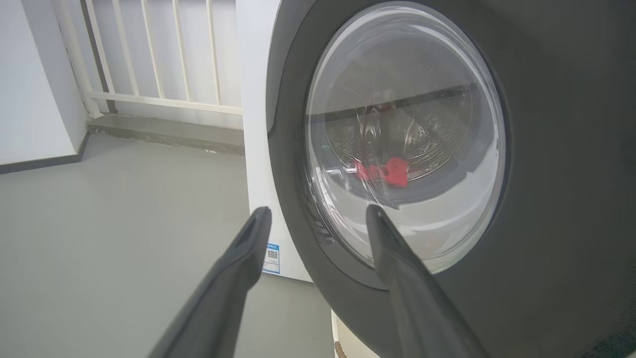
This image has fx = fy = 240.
Out of pixel (108, 288) and pixel (55, 336), the one further from the camera is pixel (108, 288).
Measured from the camera, the farther of pixel (314, 336) and pixel (279, 279) is pixel (279, 279).
The distance of pixel (297, 272) from pixel (126, 296) is about 0.435 meters.
The distance separating pixel (142, 305) and pixel (279, 279) is roughly 0.339 meters.
The distance from the camera to pixel (126, 296) comes out to 0.595 meters.
The camera sees pixel (297, 272) at a depth of 0.638 meters.
